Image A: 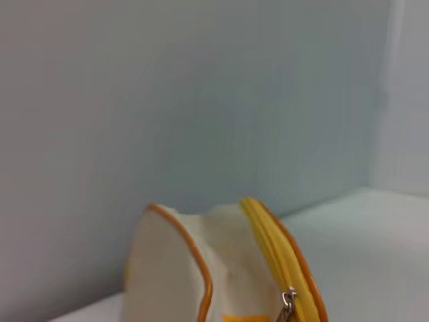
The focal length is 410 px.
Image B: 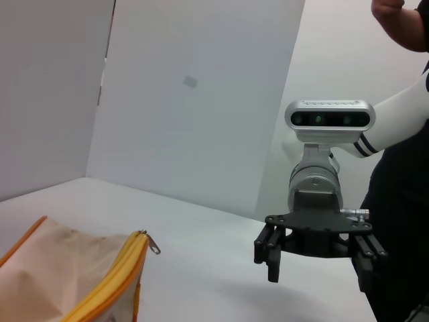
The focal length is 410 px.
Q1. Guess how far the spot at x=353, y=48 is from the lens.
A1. 149.7 cm

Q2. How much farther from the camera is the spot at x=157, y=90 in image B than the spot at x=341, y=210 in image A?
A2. 19.5 cm

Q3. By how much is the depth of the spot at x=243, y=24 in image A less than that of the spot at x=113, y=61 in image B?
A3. 40.3 cm

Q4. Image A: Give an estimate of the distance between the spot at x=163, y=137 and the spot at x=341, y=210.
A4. 41.4 cm

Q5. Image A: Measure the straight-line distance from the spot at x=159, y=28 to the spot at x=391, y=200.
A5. 60.0 cm

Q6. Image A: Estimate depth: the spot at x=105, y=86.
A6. 40.6 cm

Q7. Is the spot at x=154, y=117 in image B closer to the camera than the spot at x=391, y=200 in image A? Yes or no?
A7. No

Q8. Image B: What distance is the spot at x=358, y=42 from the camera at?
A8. 149.3 cm

